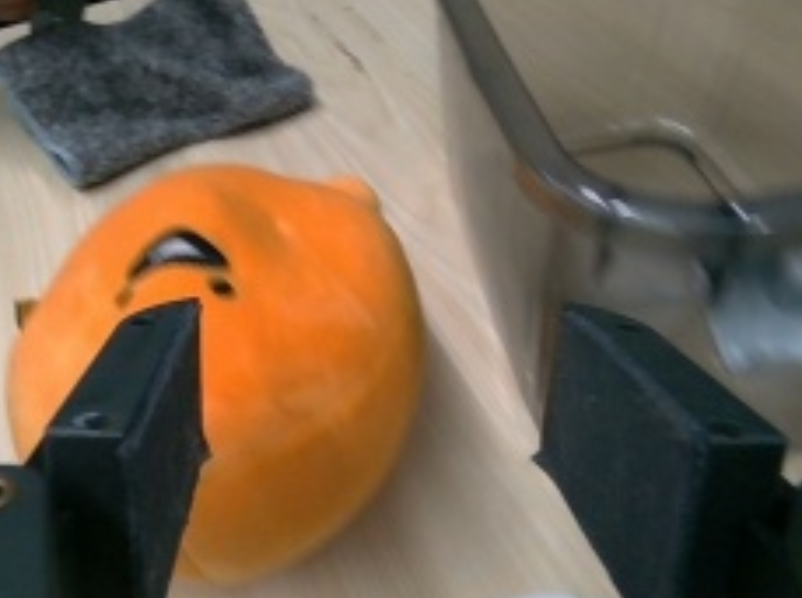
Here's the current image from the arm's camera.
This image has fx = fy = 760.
toward the round orange plush toy, the camera-relative depth direction for the grey fuzzy cloth near x=127, y=89: closer
to get centred horizontally in the frame, the grey fuzzy cloth near x=127, y=89 needs to go right.
Sliding the grey fuzzy cloth near x=127, y=89 over to the round orange plush toy would move it in the image in this vertical direction: down.
